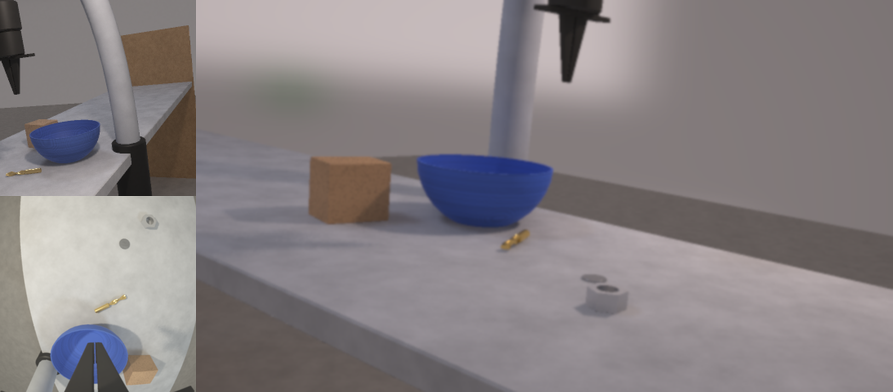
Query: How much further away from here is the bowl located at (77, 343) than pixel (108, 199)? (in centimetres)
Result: Approximately 8.5 cm
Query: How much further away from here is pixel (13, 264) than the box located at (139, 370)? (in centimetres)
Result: Approximately 58.9 cm
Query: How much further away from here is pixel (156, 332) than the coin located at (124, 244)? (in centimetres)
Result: Approximately 6.5 cm
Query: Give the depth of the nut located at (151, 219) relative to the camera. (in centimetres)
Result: Approximately 26.2 cm
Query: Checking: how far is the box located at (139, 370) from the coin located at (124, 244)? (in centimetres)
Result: Approximately 32.4 cm
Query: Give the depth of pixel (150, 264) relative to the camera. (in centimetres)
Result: Approximately 29.7 cm
